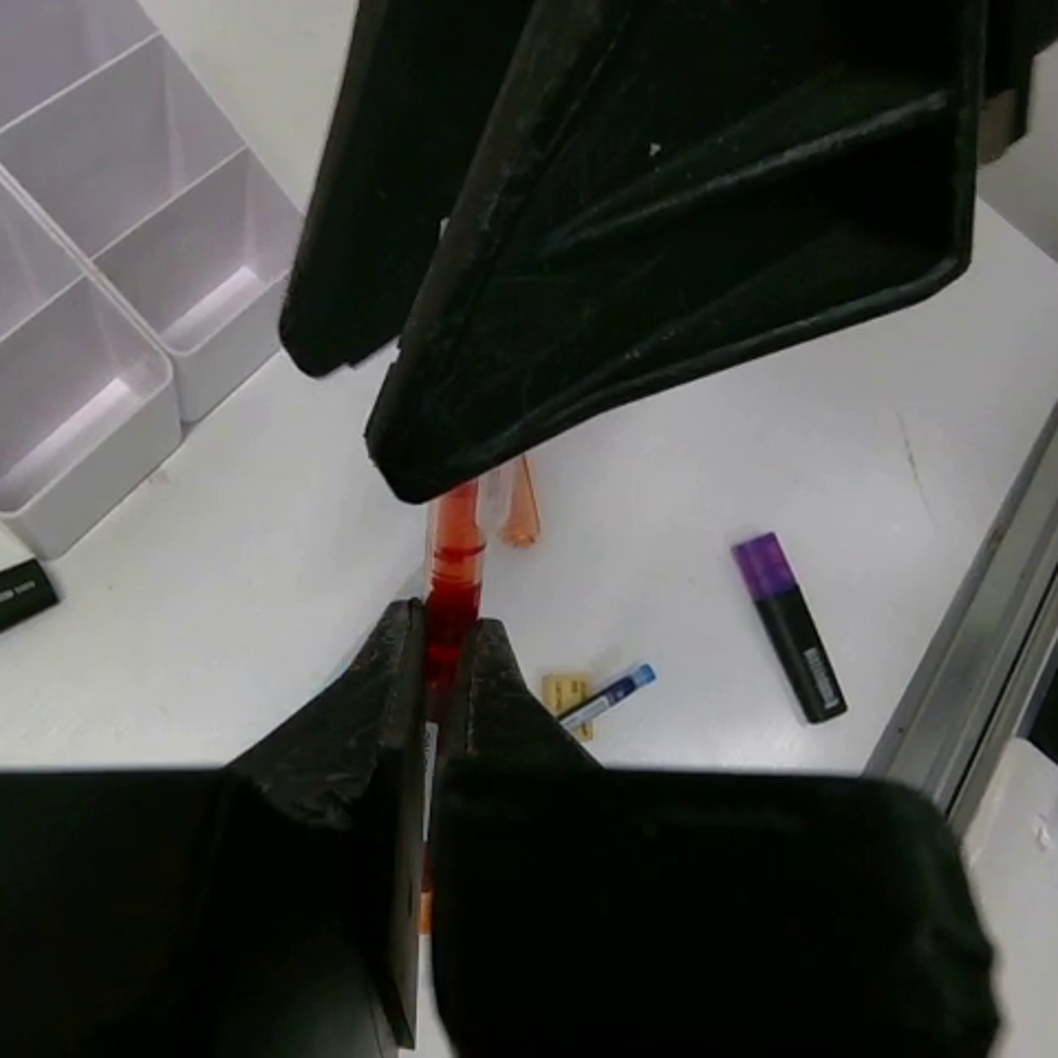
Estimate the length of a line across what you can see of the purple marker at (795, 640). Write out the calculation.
Actual size ≈ 10.3 cm
Endpoints: (753, 541), (830, 719)
Size in the image = √((830 − 753)² + (719 − 541)²) = 194 px
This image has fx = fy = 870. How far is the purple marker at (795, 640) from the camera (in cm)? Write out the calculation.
Depth = focal length × actual size ÷ size in the image = 870 × 10.3 ÷ 194 = 46.2 cm
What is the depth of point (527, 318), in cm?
10.5
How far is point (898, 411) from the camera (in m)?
0.55
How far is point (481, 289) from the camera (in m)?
0.10
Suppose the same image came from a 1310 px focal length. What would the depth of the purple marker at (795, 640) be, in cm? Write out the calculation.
Depth = focal length × actual size ÷ size in the image = 1310 × 10.3 ÷ 194 = 69.6 cm
